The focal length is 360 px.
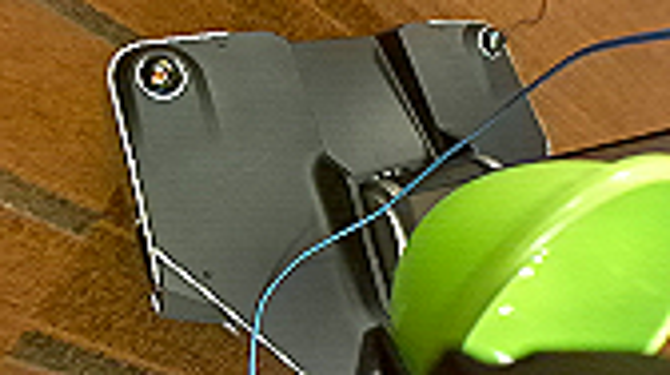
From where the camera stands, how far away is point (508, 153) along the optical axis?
0.616 metres

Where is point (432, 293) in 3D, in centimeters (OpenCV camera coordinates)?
(3.1, 3.4, 11.5)

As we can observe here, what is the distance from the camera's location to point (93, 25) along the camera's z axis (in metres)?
0.661

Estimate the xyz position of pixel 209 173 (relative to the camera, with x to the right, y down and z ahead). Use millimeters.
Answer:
(-148, -17, 427)

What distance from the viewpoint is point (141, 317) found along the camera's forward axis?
63.9 centimetres

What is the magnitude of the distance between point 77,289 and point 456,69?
739 mm

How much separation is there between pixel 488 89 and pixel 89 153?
705mm

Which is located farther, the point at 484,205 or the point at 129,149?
the point at 129,149

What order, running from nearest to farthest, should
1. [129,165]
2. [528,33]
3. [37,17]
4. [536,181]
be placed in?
[536,181], [129,165], [37,17], [528,33]

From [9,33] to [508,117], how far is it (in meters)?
0.859

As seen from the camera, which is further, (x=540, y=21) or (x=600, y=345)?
(x=540, y=21)

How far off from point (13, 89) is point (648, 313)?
2.736 feet

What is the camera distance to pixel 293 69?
1.612 feet

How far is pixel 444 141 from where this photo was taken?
0.572 meters

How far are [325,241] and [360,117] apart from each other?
0.699ft

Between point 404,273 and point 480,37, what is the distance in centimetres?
62.1

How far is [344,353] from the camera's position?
0.412m

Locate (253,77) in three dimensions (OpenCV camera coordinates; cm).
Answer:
(-10.6, -14.3, 47.2)

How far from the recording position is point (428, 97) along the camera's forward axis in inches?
22.51

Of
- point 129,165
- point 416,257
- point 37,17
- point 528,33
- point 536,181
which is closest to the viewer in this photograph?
point 536,181

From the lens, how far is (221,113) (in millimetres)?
448

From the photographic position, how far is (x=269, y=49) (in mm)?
488

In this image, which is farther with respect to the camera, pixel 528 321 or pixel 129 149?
pixel 129 149
